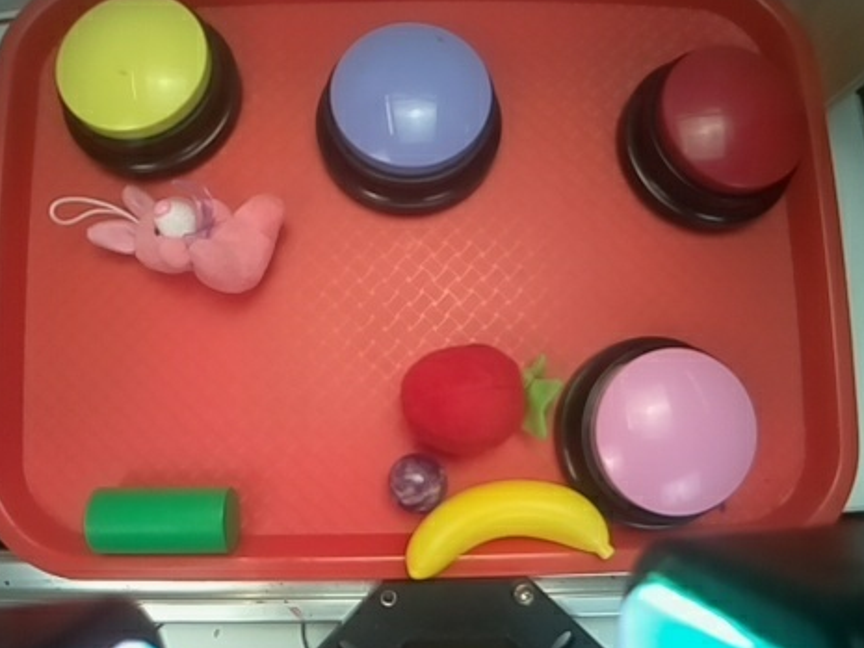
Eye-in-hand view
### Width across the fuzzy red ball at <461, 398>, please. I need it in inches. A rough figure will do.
2

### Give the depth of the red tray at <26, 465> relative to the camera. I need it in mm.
280

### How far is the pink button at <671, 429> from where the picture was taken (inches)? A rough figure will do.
10

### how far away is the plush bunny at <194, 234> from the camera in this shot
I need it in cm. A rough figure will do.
26

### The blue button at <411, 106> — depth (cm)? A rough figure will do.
26

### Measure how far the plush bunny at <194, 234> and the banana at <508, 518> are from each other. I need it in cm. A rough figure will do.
18

